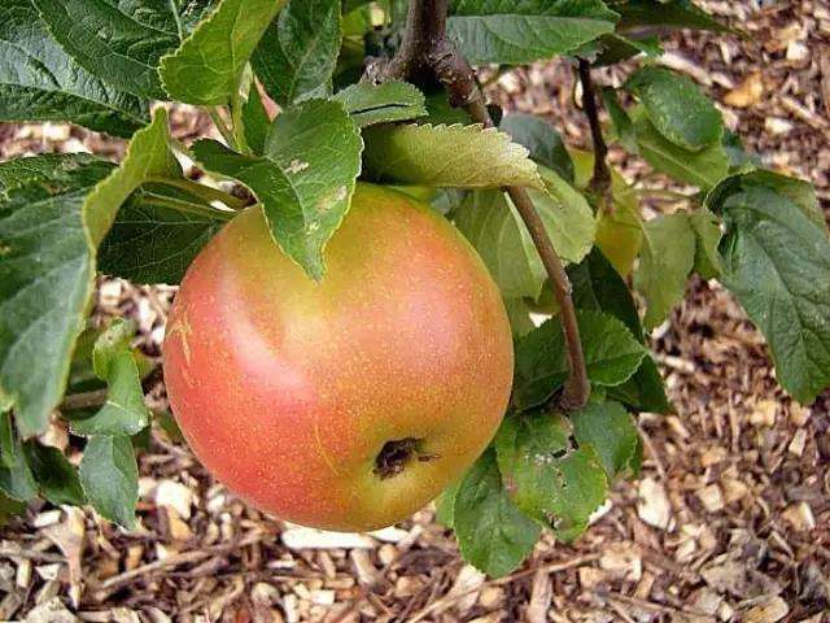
Q: For this image, determine the depth of the ripe apple at (340, 364).
A: 36.9 cm
Q: Do you think the surface at (553, 39) or the surface at (423, 489) is closer to the camera?
A: The surface at (423, 489)
Q: In the actual world, the green leaf at (298, 177) is how far from the ripe apple at (340, 364)?
A: 4.2 cm
Q: Does the green leaf at (298, 177) sit beyond the 80 cm mark from the camera?
A: No
